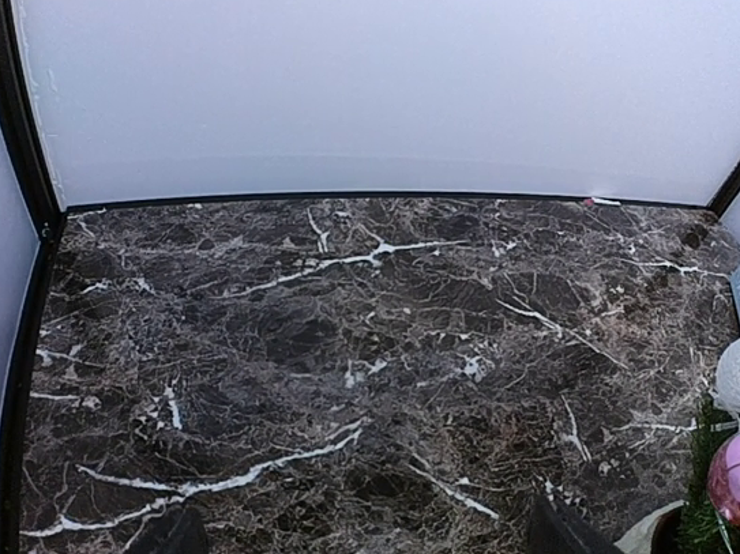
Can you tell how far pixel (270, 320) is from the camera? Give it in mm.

It's 414 millimeters away.

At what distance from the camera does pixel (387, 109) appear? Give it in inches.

It's roughly 20.1 inches from the lens.

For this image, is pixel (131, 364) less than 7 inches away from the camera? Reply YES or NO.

NO

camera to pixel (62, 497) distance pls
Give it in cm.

It's roughly 26.7 centimeters from the lens.

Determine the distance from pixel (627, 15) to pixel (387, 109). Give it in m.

About 0.340 meters.

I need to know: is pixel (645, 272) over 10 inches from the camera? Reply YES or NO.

YES

